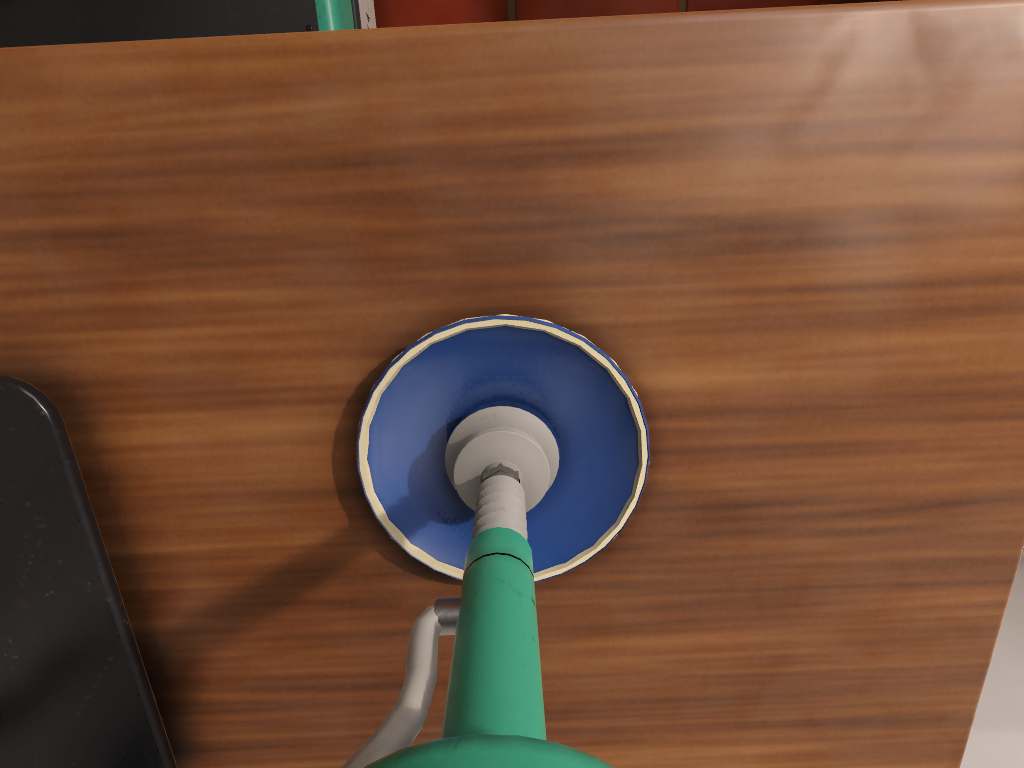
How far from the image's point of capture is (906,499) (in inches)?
8.25

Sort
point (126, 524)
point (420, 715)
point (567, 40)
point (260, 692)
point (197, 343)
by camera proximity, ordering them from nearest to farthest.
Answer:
point (420, 715) < point (567, 40) < point (197, 343) < point (126, 524) < point (260, 692)

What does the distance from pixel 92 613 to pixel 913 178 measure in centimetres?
36.6

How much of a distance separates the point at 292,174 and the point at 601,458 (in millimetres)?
158

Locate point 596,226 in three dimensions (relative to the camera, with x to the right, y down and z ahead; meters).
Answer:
(0.031, -0.058, 0.177)

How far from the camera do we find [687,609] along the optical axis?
225 millimetres

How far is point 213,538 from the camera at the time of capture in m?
0.213

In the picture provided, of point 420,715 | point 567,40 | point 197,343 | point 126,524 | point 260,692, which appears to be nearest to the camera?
point 420,715

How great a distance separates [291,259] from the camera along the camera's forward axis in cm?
18.0

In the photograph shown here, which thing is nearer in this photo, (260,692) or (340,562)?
(340,562)

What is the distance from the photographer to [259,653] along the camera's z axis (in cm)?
23.0

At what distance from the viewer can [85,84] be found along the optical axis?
0.163 metres

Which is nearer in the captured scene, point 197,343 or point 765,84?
point 765,84

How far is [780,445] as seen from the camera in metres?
0.202

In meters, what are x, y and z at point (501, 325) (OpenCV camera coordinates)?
(-0.004, -0.021, 0.174)

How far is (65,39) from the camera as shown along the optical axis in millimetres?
588

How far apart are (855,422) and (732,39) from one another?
0.504 feet

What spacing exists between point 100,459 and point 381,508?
12.2cm

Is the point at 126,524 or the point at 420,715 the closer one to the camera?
the point at 420,715

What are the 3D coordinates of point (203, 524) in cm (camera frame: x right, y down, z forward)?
(-13.6, 6.2, 21.1)

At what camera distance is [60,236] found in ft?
0.580

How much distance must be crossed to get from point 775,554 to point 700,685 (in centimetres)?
8.0
